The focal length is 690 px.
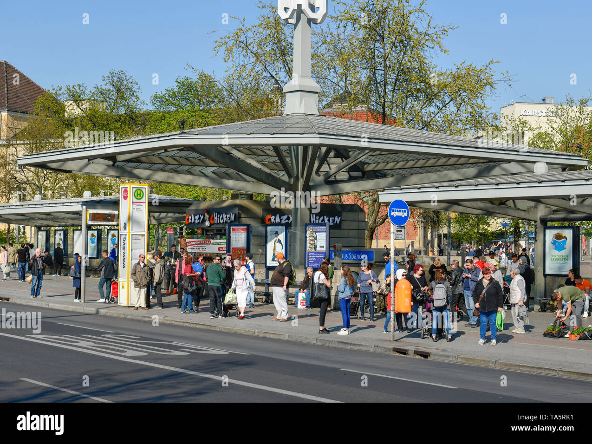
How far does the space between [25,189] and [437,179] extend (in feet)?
148

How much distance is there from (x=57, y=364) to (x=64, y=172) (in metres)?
18.8

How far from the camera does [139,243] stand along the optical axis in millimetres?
22745

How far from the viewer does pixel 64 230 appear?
39768 millimetres

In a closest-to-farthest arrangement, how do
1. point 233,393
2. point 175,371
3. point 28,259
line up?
point 233,393 → point 175,371 → point 28,259

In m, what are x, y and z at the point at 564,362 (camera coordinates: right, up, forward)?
(5.18, -2.70, 13.32)

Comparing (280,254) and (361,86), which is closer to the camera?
(280,254)

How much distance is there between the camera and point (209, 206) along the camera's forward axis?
31246 mm

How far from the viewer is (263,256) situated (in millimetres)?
31170

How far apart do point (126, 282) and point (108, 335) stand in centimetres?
723

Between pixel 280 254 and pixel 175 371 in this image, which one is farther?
pixel 280 254

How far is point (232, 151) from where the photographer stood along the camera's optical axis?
24.0 metres

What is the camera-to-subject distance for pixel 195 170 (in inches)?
1257

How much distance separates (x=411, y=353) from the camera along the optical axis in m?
14.7

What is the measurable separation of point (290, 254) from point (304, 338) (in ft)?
38.7

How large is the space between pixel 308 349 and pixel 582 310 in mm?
7787

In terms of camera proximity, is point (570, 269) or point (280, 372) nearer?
point (280, 372)

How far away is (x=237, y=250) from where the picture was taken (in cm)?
2631

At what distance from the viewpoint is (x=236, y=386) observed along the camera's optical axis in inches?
389

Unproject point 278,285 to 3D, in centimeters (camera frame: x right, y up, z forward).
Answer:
(-48, -178, 1927)

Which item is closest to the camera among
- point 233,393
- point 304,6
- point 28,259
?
point 233,393

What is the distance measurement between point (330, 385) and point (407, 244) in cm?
6163

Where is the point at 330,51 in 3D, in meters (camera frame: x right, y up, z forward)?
(1.93, 9.46, 38.31)
